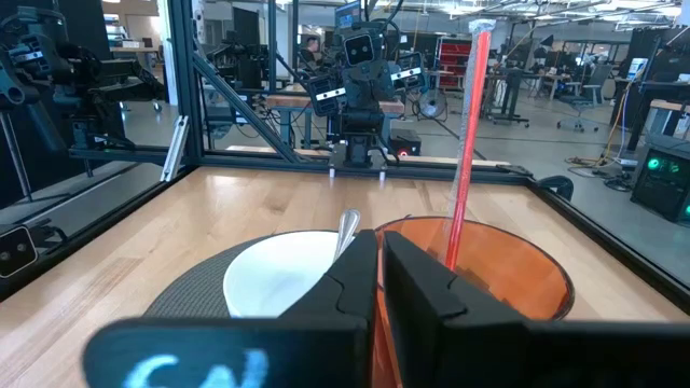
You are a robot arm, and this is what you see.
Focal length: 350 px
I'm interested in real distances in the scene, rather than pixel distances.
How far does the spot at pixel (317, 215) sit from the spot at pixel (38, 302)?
377 millimetres
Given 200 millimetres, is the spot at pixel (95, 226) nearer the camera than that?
no
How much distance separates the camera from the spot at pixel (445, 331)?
58 millimetres
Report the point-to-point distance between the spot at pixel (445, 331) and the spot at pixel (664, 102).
3979 millimetres
